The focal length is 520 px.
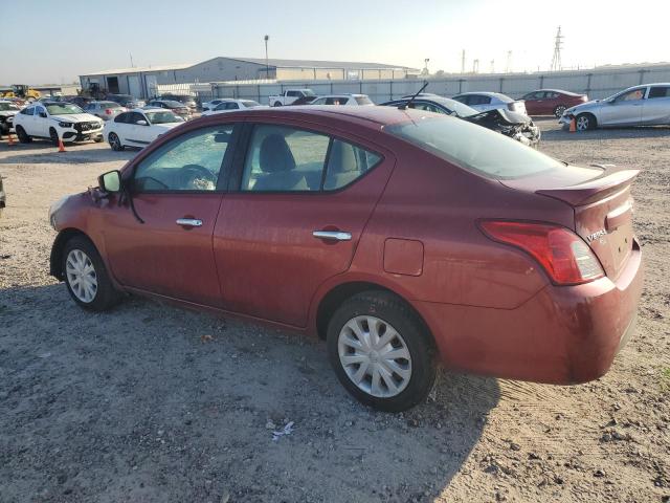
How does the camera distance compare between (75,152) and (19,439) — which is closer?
(19,439)

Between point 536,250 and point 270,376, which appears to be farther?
point 270,376

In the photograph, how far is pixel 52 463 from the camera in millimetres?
2812

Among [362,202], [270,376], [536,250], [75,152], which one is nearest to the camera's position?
[536,250]

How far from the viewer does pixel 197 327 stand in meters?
4.45

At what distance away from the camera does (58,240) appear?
481cm

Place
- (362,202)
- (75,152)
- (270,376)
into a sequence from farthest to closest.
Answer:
(75,152) > (270,376) > (362,202)

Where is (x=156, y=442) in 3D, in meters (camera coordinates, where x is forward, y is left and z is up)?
(2.96, 1.01, -1.08)

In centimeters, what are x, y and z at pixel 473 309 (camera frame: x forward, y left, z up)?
(264, -70, -29)

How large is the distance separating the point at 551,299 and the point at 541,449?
94cm

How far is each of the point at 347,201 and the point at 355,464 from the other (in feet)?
4.69

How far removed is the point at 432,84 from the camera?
42.6m

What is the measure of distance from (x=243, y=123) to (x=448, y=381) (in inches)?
88.2

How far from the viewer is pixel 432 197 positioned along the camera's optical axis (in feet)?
9.06

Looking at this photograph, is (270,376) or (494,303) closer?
(494,303)

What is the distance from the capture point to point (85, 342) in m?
4.23

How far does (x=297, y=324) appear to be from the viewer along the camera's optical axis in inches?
133

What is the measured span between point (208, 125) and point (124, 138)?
16.1 meters

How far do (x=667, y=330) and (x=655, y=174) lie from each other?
812cm

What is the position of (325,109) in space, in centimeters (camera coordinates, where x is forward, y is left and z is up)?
(351, 7, 95)

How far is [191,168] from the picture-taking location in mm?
3887

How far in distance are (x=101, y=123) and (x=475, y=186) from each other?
21.5m

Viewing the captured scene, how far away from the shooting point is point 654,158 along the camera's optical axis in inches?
507
